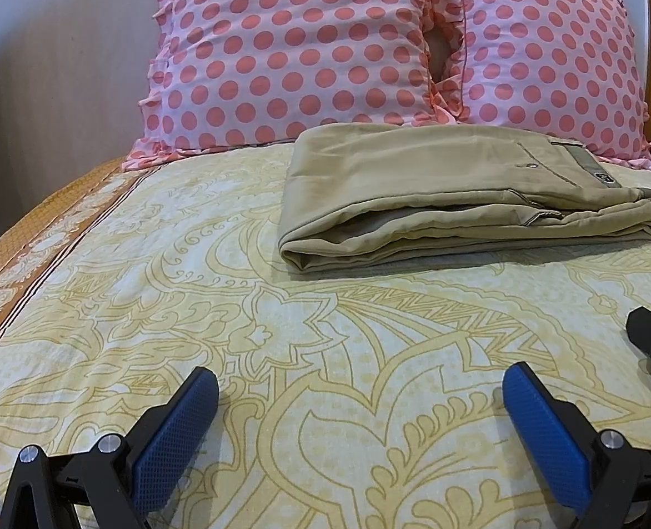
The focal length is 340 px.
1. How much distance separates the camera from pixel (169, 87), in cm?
42.7 centimetres
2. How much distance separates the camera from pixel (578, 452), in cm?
5.5 centimetres
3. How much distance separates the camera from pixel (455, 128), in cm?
32.7 centimetres
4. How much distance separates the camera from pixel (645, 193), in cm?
18.5 centimetres
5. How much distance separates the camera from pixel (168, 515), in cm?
7.5 centimetres
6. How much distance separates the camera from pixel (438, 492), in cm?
7.9 centimetres
